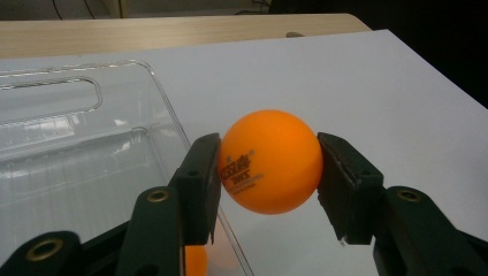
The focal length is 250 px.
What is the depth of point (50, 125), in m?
0.211
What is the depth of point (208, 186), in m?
0.077
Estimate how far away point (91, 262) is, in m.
0.060
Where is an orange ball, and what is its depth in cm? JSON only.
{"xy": [269, 155], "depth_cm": 7.0}
